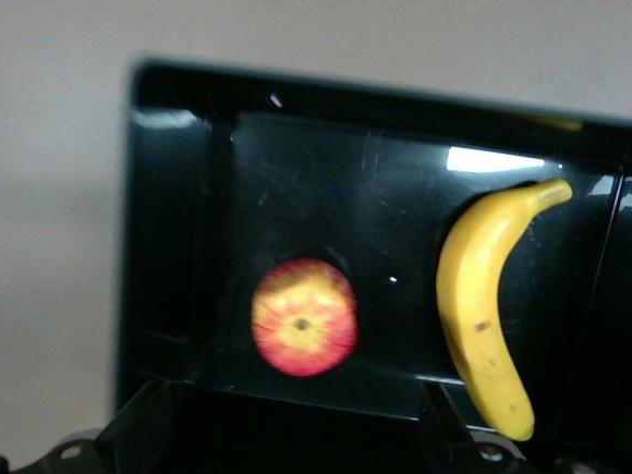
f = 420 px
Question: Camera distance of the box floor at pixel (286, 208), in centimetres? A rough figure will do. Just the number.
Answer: 32

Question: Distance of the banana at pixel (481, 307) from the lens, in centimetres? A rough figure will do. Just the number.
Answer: 27

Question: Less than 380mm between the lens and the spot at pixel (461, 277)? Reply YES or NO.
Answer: YES.

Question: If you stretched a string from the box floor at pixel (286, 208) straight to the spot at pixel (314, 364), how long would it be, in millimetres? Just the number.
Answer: 116

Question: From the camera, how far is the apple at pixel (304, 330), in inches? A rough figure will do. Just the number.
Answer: 10

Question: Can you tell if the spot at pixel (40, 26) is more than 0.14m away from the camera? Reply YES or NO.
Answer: YES.

